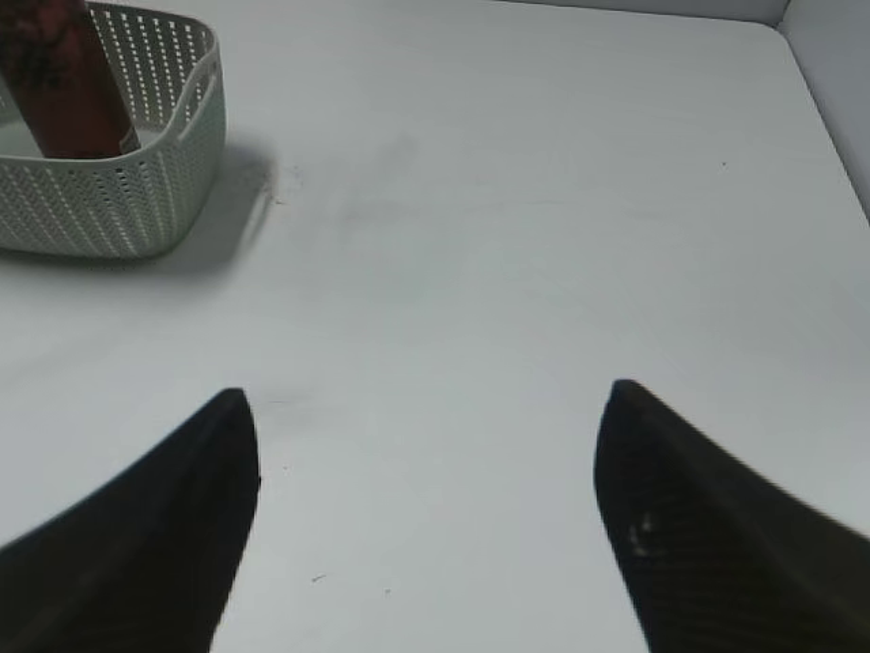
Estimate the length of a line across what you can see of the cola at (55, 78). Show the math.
True size ≈ 4.9 cm
Edge pixels: (13, 96), (106, 59)
Apparent size = √((106 - 13)² + (96 - 59)²) = 100 px
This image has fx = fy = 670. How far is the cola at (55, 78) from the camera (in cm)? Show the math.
Distance from the camera = focal length · true size / apparent size = 670 · 4.9 / 100 = 32.8 cm
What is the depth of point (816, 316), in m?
0.402
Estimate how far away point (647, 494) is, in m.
0.097
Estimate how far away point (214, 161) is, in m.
0.420
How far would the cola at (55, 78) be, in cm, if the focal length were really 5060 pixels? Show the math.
Distance from the camera = focal length · true size / apparent size = 5060 · 4.9 / 100 = 247.9 cm
